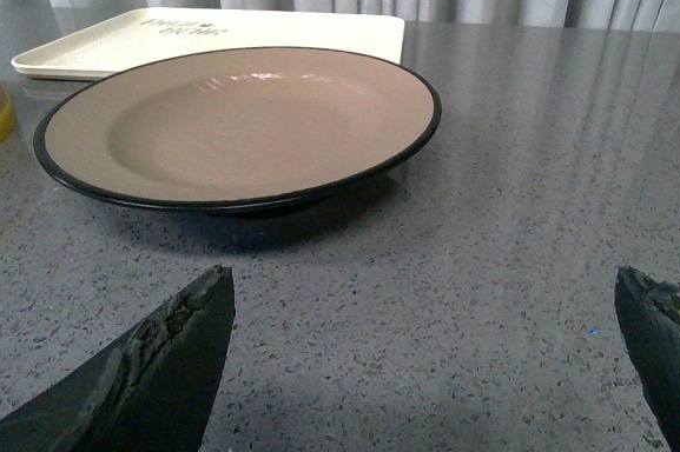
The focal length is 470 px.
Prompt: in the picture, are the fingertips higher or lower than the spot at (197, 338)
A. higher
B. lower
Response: A

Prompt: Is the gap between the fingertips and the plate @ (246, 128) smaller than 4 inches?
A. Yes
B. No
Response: B

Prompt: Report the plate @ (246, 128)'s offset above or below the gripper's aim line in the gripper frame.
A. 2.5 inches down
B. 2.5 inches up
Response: A

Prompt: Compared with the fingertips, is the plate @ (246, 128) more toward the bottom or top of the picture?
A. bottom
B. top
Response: B

